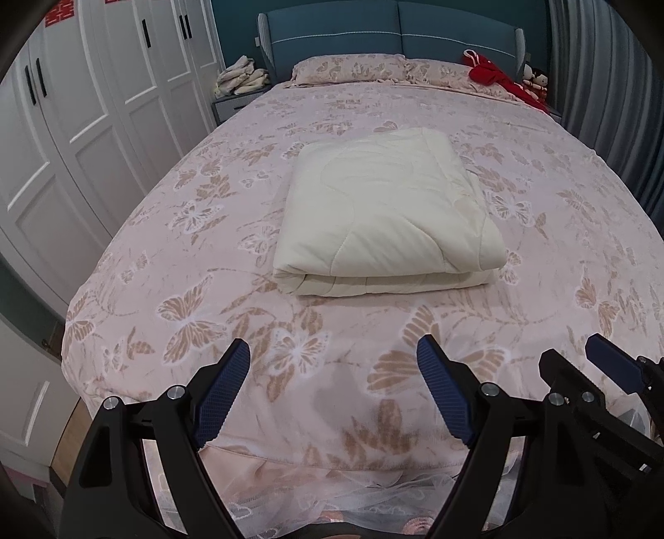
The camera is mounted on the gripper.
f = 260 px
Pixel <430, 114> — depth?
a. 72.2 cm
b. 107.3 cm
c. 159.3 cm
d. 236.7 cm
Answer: a
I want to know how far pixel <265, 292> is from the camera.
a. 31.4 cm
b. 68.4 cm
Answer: a
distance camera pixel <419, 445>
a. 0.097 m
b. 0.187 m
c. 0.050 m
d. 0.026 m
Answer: b
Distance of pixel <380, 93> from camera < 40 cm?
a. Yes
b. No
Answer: b
